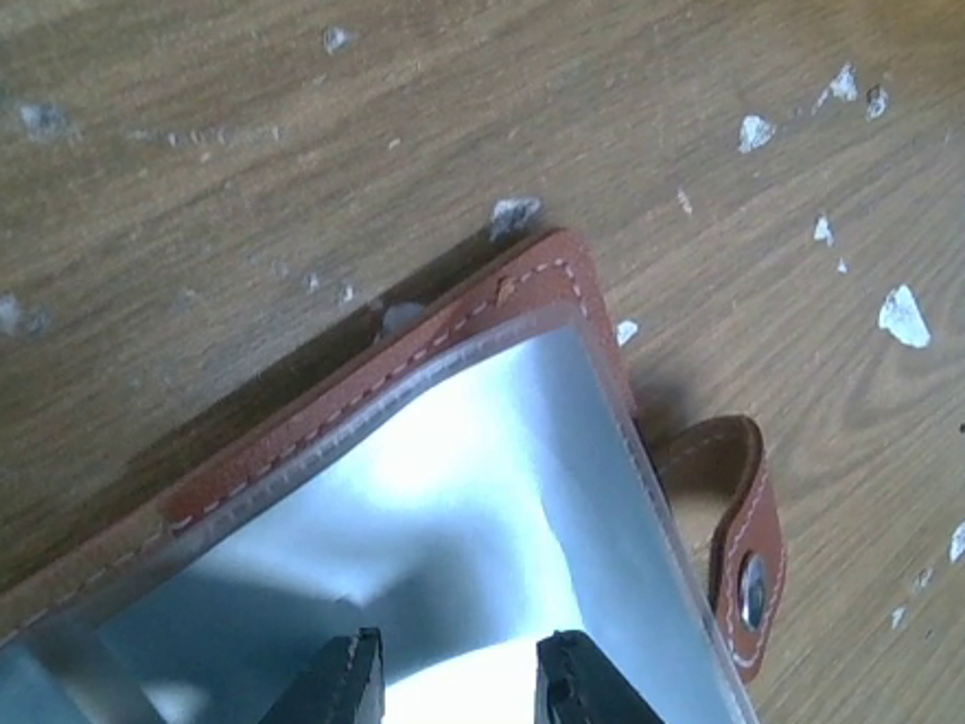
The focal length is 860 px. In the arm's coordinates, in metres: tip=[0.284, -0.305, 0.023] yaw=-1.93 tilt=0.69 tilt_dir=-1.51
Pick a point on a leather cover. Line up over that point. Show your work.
Leather cover: pixel (714, 458)
Spot straight below the gripper: (429, 666)
Error right in the picture ≈ 0.043 m
Error up in the picture ≈ 0.019 m
Picture right, in the arm's axes = (cos(yaw), sin(yaw)) = (cos(-1.93), sin(-1.93)) = (-0.352, -0.936)
Picture up, in the arm's axes = (-sin(yaw), cos(yaw)) = (0.936, -0.352)
Move = error right * picture right + error up * picture up = 0.043 * (-0.352, -0.936) + 0.019 * (0.936, -0.352) = (0.003, -0.047) m
Goal = tip + move = (0.284, -0.305) + (0.003, -0.047) = (0.287, -0.352) m
Distance to move = sqrt(0.003^2 + (-0.047)^2) = 0.047 m
Lined up already (within 0.02 m)? 0.047 >= 0.02, so no
